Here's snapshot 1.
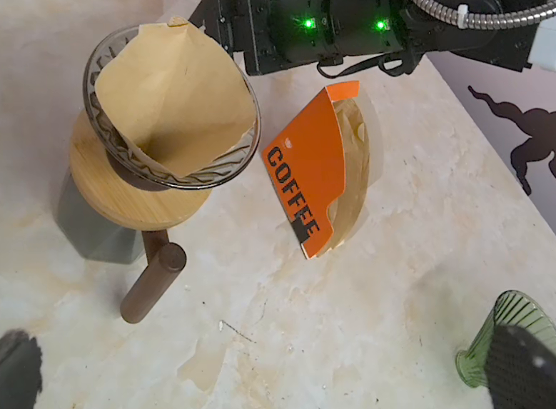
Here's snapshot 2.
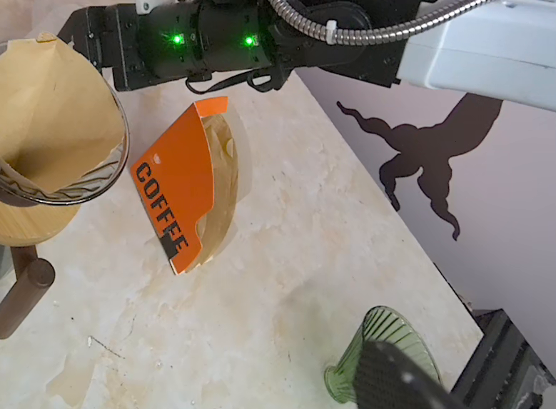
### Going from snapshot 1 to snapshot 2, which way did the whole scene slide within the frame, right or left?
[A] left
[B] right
[A] left

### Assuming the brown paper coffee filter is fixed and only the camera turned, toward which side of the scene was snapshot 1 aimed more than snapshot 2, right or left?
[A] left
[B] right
[A] left

